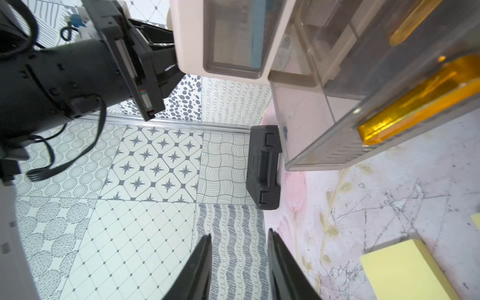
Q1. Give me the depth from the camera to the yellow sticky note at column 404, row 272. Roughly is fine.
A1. 17 centimeters

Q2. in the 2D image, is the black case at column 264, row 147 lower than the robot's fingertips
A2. no

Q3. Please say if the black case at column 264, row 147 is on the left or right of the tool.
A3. right

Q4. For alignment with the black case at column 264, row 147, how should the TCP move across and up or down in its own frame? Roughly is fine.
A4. right by 7 centimeters and down by 12 centimeters

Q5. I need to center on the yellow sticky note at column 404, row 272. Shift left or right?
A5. right

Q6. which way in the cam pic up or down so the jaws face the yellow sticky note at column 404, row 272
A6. down

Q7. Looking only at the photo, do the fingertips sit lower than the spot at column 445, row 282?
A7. no

